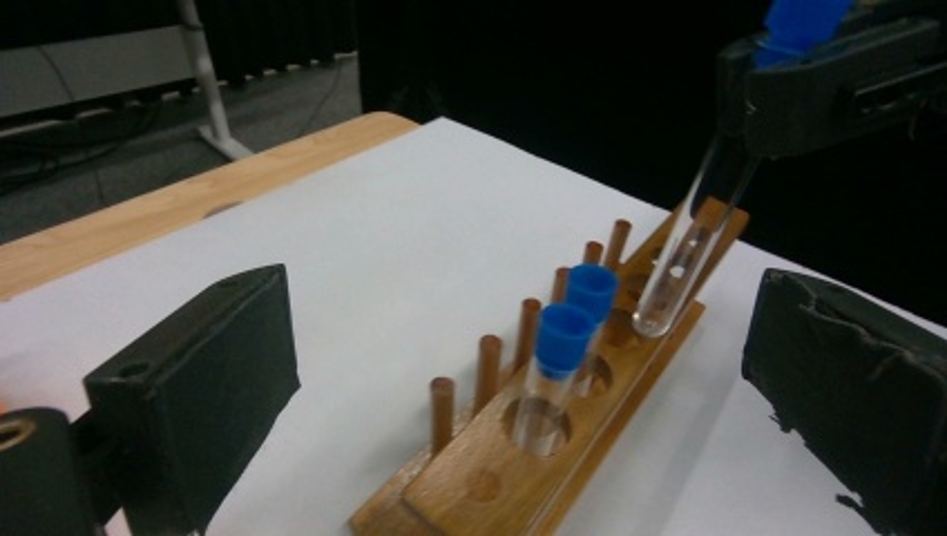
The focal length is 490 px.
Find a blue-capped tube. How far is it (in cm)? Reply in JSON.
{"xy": [566, 324], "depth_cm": 14.7}
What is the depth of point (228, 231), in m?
0.361
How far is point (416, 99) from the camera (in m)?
1.484
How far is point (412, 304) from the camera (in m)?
0.319
